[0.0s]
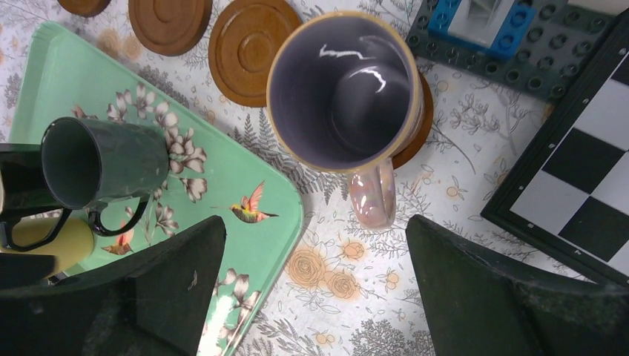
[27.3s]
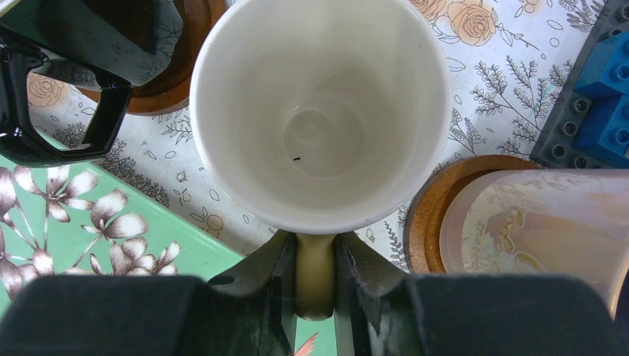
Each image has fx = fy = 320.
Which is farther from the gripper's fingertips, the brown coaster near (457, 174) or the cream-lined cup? the brown coaster
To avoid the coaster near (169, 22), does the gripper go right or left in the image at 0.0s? right
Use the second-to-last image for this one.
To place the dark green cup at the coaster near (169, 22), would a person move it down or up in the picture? up
